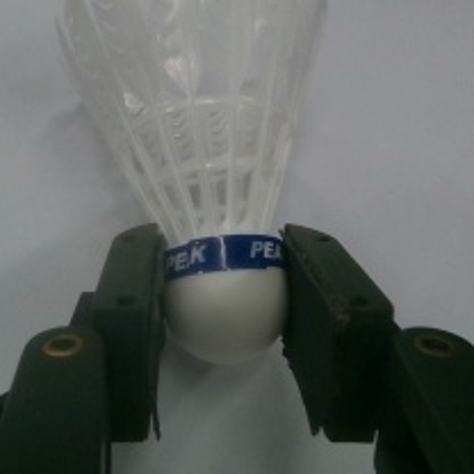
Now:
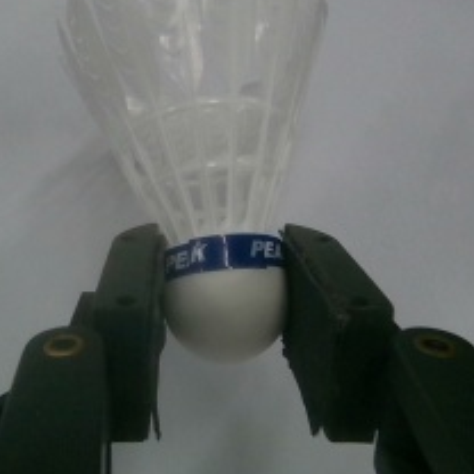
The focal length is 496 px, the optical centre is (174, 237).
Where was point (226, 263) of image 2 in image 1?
moved
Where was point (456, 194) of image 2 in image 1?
out of view
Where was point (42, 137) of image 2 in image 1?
[46, 249]
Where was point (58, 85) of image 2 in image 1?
[71, 174]
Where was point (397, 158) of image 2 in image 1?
out of view
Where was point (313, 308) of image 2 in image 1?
on the gripper
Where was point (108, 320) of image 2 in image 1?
on the gripper
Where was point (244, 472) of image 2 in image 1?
out of view
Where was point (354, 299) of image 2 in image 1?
on the gripper
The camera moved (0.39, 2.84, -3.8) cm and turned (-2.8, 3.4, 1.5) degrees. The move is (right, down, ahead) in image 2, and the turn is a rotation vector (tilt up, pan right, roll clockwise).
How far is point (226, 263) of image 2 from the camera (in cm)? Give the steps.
Same point in image 1: it moved, so can't triangulate
Depth by eye ≈ 8.0 cm
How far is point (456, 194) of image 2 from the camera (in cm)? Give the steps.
Same point in image 1: out of view, so can't triangulate
Depth by eye ≈ 19.9 cm
